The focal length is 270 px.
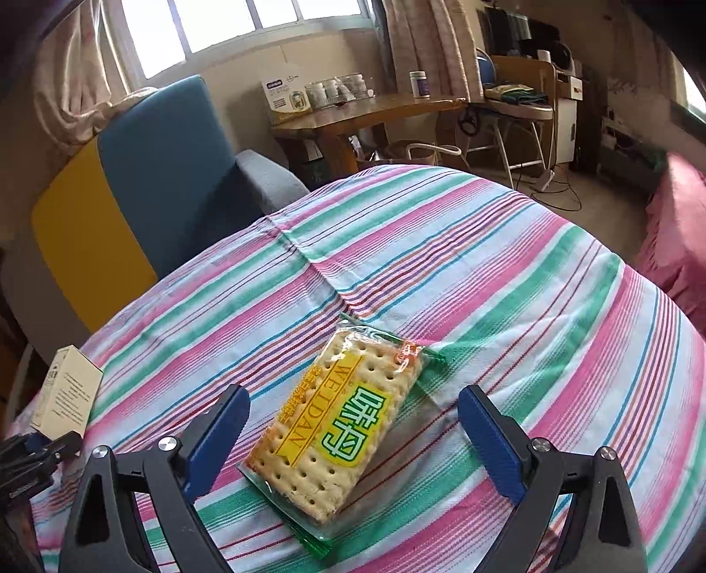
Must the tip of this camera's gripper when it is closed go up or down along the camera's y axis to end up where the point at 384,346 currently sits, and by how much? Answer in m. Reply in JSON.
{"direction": "up", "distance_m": 0.020}

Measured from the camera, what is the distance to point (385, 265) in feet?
0.61

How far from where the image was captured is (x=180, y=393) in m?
0.15

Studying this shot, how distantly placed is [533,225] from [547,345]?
0.397 feet

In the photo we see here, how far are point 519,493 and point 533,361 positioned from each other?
8.1 cm

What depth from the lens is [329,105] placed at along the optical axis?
84.1 centimetres

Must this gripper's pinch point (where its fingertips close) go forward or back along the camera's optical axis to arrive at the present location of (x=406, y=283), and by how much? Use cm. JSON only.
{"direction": "forward", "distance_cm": 4.1}

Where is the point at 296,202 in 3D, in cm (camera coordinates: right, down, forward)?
(-6.5, -12.4, 29.4)

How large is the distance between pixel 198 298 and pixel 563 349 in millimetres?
275

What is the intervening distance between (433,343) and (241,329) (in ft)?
0.42

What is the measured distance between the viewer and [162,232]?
0.62m

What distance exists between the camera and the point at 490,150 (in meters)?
1.27

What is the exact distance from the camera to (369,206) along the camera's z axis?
24.4 centimetres

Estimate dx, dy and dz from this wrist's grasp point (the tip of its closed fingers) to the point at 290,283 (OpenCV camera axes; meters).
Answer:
(-0.047, -0.056, 0.068)

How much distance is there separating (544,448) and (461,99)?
91.6 cm

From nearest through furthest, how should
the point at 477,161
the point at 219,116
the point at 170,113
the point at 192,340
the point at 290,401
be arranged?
the point at 290,401 → the point at 192,340 → the point at 170,113 → the point at 219,116 → the point at 477,161

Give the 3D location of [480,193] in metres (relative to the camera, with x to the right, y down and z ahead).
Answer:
(0.126, -0.113, 0.227)

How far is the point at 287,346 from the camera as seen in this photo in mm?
161

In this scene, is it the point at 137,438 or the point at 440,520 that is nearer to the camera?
the point at 440,520

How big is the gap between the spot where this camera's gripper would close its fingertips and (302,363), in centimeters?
3.7

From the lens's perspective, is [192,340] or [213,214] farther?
[213,214]

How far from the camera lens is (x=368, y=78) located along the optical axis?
85.1 cm

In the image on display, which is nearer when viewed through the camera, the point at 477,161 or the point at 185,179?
the point at 185,179

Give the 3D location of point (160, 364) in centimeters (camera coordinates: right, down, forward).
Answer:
(-15.4, 4.4, 17.6)

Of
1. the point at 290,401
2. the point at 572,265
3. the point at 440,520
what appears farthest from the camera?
the point at 572,265

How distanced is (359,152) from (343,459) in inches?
31.67

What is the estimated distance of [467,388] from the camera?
103mm
